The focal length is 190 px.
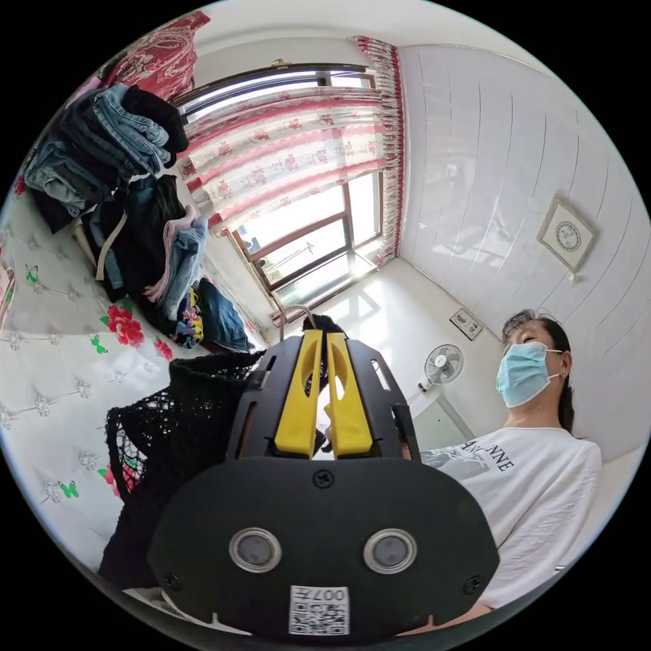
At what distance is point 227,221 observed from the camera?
144.9 cm

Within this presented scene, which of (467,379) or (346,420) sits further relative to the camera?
(467,379)

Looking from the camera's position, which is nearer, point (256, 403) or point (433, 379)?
point (256, 403)

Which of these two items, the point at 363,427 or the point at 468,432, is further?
the point at 468,432

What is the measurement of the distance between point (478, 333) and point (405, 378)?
4.116ft

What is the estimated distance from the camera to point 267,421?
0.221ft

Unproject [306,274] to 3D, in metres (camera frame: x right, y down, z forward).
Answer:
(-0.292, -0.818, 2.652)

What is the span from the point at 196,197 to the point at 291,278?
5.334 feet

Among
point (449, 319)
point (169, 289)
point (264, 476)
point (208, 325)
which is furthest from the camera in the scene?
point (449, 319)

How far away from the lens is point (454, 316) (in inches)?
91.97

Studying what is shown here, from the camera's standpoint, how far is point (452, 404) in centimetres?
183.6

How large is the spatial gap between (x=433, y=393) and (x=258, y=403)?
2.39 m

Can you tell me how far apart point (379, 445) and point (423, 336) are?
2.56m

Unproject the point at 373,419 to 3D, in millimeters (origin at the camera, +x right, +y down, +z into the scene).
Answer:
(18, 35, 70)

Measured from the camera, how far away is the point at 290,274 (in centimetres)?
262.4

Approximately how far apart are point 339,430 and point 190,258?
21.60 inches

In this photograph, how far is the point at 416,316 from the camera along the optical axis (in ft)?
8.04

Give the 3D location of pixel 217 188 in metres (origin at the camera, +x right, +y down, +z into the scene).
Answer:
(-0.942, -1.226, 1.202)

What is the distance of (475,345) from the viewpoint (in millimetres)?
2069

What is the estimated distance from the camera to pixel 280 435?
0.210ft

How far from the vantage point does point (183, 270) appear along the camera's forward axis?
42.3cm

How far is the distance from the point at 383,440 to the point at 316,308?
270.3 centimetres

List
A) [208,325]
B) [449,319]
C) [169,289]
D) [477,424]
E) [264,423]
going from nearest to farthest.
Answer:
[264,423] → [169,289] → [208,325] → [477,424] → [449,319]
